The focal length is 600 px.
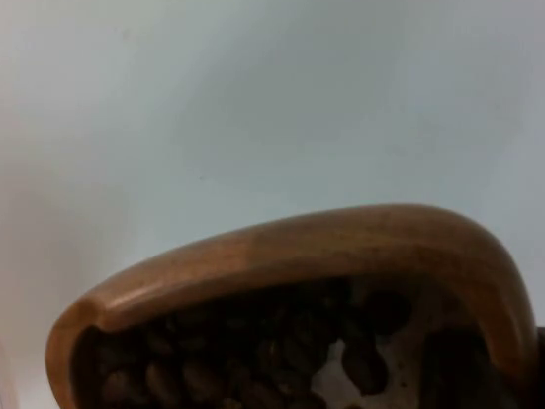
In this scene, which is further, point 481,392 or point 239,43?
point 239,43

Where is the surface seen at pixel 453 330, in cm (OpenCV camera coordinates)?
(3.2, 2.2, 10.8)

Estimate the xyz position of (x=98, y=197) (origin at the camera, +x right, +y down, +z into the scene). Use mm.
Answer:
(-103, -4, 356)

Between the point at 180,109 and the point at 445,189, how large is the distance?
0.17 metres

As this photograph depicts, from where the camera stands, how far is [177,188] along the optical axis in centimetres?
35.8

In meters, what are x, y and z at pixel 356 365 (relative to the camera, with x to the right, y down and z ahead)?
(0.016, 0.031, 0.114)

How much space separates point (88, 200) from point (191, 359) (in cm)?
25.8

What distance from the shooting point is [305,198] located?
0.36 meters

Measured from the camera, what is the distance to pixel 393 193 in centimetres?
36.5

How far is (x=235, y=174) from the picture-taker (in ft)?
1.18

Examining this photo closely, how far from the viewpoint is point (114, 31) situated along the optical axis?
0.36m

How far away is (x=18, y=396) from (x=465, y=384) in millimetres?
323

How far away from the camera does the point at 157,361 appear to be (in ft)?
0.38

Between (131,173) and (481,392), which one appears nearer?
(481,392)

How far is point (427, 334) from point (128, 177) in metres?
0.27

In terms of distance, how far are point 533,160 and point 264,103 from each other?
0.17m

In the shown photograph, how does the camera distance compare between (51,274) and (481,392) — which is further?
(51,274)

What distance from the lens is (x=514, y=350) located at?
0.331 feet

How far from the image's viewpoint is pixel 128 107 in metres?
0.36

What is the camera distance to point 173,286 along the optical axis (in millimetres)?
98

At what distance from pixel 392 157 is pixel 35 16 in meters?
0.23
